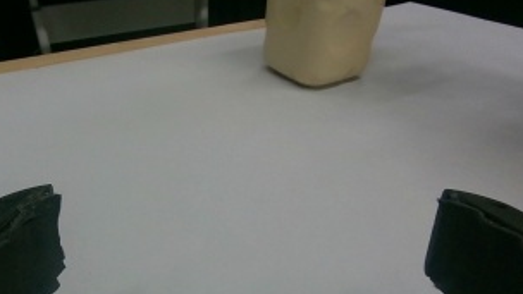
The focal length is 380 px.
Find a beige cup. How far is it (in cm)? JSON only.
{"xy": [320, 28], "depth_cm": 30.8}
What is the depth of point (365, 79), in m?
0.368
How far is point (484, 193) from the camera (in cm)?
23.2
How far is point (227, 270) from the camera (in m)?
0.183
